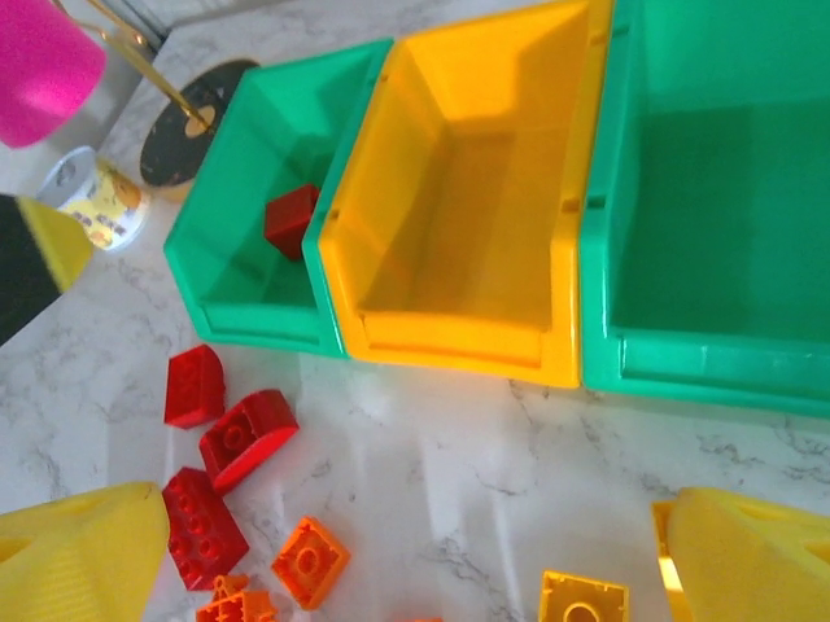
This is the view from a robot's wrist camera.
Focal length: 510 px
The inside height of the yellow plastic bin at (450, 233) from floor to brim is 8 centimetres.
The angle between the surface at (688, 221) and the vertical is 89°.
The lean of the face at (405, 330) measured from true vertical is 35°.
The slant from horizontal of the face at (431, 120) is 89°.
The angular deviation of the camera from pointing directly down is 36°.
